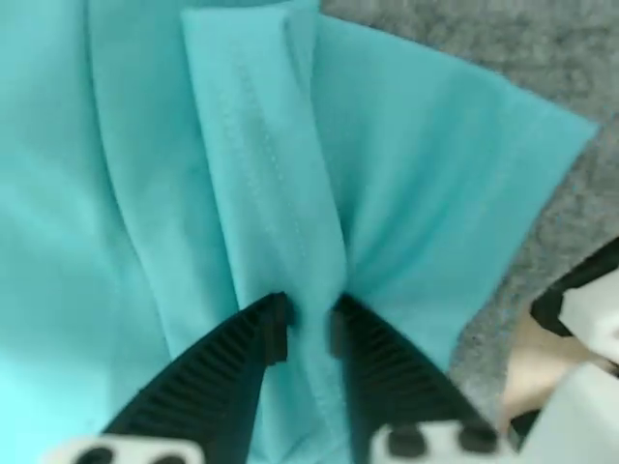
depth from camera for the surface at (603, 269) 11.4 centimetres
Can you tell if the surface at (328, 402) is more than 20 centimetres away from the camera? Nope
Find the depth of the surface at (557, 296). 11.9 centimetres
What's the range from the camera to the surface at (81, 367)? 13.6 centimetres
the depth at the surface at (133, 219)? 12.1 centimetres
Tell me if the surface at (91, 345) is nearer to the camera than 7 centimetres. Nope
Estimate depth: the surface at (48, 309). 12.7 centimetres
